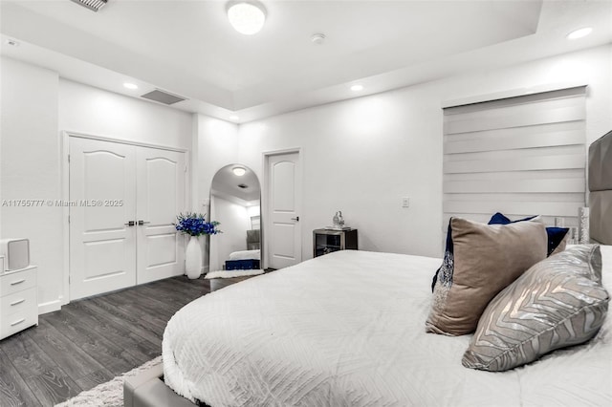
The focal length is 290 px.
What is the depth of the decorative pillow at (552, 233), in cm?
127.8
